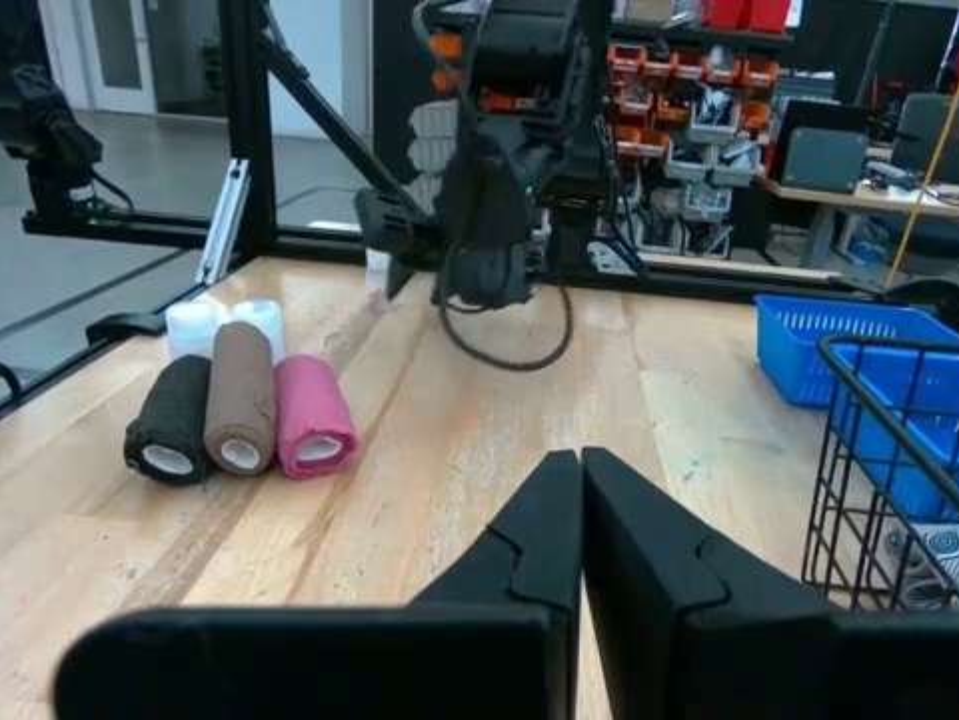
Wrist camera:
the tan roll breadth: 4 cm
